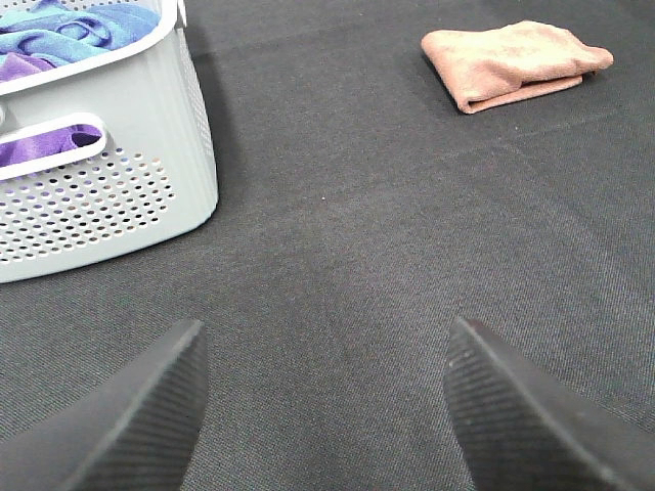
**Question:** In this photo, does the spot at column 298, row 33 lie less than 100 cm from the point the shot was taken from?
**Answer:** yes

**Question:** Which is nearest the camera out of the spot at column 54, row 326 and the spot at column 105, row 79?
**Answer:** the spot at column 105, row 79

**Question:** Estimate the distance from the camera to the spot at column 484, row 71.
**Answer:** 56.1 cm

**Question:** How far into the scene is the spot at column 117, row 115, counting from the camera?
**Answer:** 34.4 cm

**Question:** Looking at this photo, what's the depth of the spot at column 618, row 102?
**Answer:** 55.4 cm

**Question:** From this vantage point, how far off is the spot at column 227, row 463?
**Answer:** 33.5 cm

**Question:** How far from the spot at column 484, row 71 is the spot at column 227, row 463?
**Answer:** 46.4 cm

